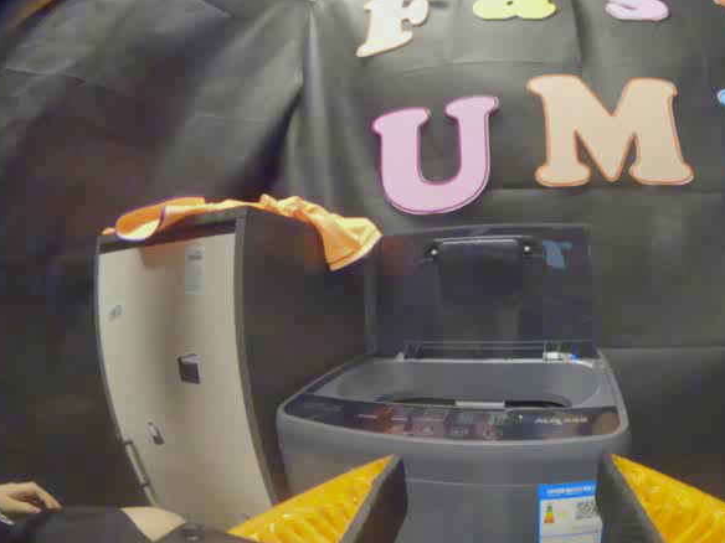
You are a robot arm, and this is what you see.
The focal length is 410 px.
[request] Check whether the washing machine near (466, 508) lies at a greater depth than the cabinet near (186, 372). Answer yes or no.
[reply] no
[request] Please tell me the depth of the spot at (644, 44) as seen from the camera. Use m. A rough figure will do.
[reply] 0.63 m
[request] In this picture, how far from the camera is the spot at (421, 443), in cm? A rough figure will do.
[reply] 34 cm
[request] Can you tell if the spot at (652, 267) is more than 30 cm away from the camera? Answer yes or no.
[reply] yes
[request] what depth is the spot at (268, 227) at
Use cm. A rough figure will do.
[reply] 46 cm
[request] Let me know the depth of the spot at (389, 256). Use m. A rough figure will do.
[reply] 0.69 m
